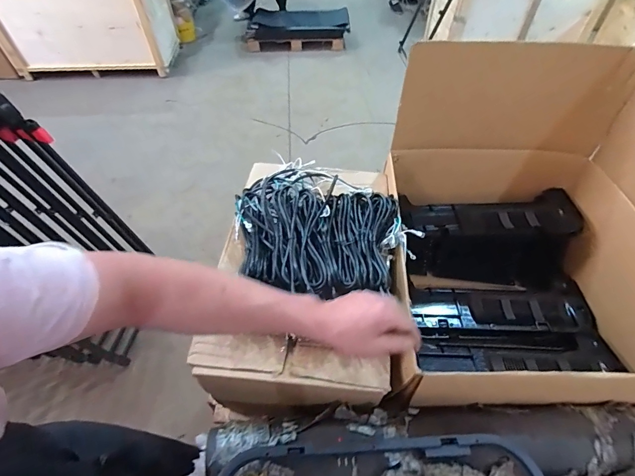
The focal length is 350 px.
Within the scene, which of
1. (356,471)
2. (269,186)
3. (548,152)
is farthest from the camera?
(548,152)

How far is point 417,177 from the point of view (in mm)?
985

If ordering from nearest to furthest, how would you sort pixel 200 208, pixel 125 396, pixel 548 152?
pixel 548 152 → pixel 125 396 → pixel 200 208

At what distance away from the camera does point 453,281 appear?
98.3cm

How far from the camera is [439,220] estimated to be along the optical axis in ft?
3.066

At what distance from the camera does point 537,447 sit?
1.848 ft

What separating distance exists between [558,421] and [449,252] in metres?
0.443

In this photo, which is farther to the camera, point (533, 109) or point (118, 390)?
point (118, 390)

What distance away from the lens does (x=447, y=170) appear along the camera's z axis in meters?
0.973

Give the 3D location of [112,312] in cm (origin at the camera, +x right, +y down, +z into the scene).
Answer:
(-23.0, 8.3, 39.3)

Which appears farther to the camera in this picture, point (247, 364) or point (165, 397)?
point (165, 397)

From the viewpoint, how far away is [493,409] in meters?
0.619

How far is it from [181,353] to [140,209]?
0.890m

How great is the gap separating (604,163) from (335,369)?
82.3 cm

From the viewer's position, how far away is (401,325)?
1.570 ft

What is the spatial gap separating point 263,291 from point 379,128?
87.13 inches

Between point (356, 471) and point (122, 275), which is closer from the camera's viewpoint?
point (122, 275)

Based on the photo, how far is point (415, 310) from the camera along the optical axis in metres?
0.892

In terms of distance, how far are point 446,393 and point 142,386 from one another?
4.464 feet

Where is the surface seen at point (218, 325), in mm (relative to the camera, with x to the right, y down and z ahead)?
(-128, 113, 453)

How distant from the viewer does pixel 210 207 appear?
2046mm

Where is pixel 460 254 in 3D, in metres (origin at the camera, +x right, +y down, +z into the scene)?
(0.384, 0.043, 0.939)

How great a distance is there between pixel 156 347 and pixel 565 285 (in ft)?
5.039
